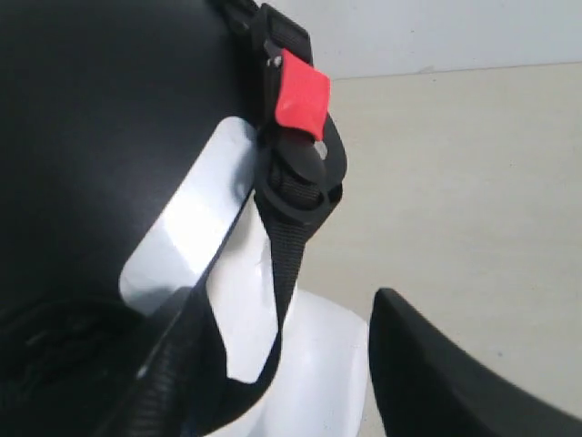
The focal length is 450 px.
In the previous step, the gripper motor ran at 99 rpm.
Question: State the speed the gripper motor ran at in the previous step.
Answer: 99 rpm

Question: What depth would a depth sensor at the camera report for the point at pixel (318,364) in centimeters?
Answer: 37.2

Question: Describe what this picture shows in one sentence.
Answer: A black strap with a black and red buckle hangs beside a large dark object and some smooth white shapes, above a plain beige surface, with blurry dark gripper fingers at the bottom.

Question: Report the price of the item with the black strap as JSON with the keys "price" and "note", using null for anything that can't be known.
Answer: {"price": null, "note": "The price can't be told from the photo."}

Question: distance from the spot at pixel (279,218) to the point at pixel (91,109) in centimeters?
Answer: 6.2

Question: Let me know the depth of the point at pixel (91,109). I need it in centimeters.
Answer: 12.3

